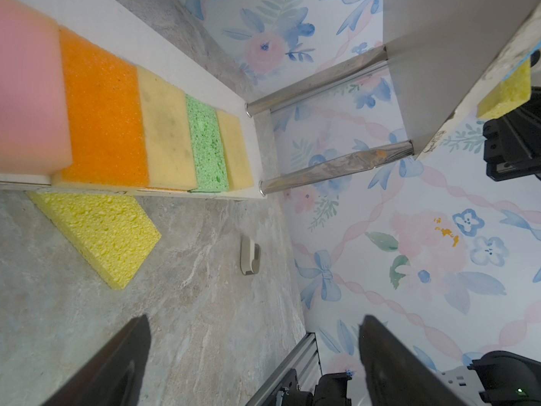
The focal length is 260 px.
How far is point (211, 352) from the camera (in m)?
0.381
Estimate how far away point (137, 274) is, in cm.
30.2
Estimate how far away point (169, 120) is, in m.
0.280
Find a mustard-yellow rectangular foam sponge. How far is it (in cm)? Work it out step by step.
Pixel: (230, 129)
Edge pixels: (229, 113), (242, 188)
Size in the image = √((242 - 229)² + (188 - 113)²) = 76 px
Physical size ≈ 11.6 cm
Depth = focal length · physical size / size in the image = 260 · 11.6 / 76 = 39.7 cm
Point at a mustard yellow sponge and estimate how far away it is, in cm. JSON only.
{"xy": [509, 95], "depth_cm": 21.3}
